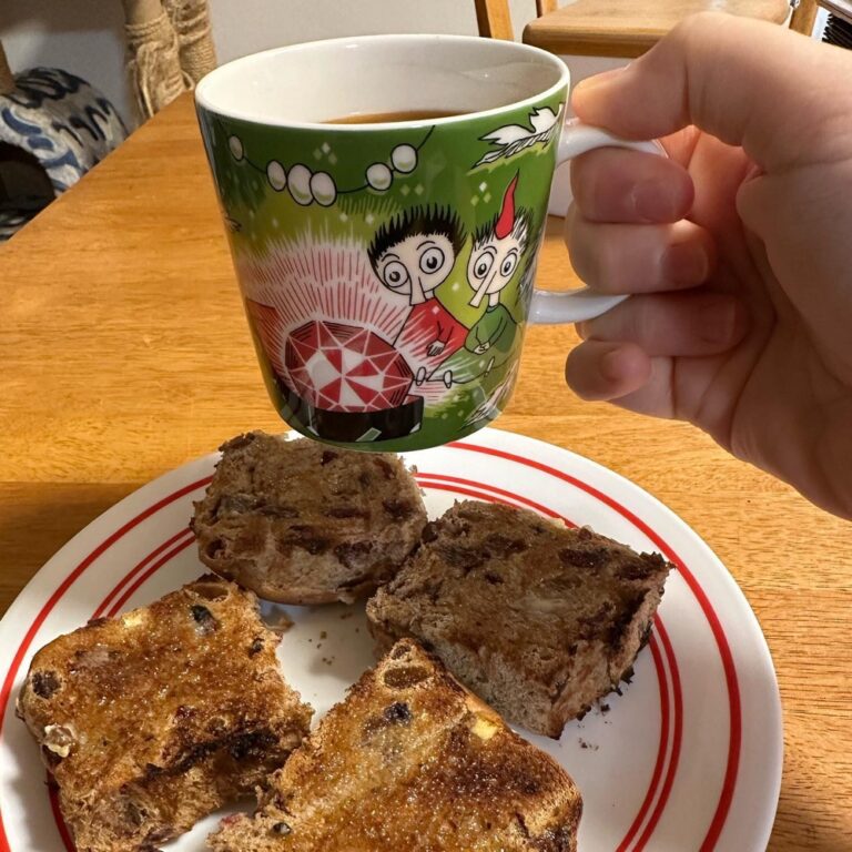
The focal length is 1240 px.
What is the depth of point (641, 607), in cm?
31.8
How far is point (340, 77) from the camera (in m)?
0.302
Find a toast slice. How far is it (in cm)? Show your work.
Position in the image: (412, 777)
Edges: (225, 820), (561, 770)
Apparent size = sqrt((561 - 225)^2 + (820 - 770)^2) = 340 px
Actual size ≈ 7.9 cm
Distance from the camera = focal length * actual size / apparent size = 1240 * 7.9 / 340 = 28.8 cm
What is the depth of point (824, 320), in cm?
32.3
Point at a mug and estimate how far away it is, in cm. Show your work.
Position in the image: (392, 225)
Edges: (392, 36), (395, 448)
Apparent size = sqrt((395 - 392)^2 + (448 - 36)^2) = 412 px
Actual size ≈ 9.2 cm
Distance from the camera = focal length * actual size / apparent size = 1240 * 9.2 / 412 = 27.7 cm
